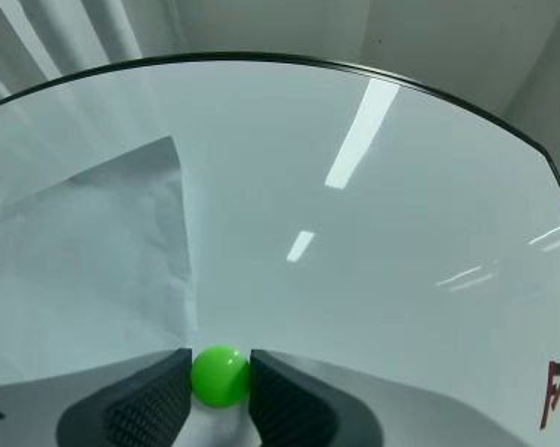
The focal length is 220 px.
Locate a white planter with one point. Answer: No white planter visible.
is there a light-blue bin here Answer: No.
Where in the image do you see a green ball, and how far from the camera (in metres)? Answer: x=219, y=376, 0.092 m
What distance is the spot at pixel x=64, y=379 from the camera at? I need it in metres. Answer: 0.079 m.
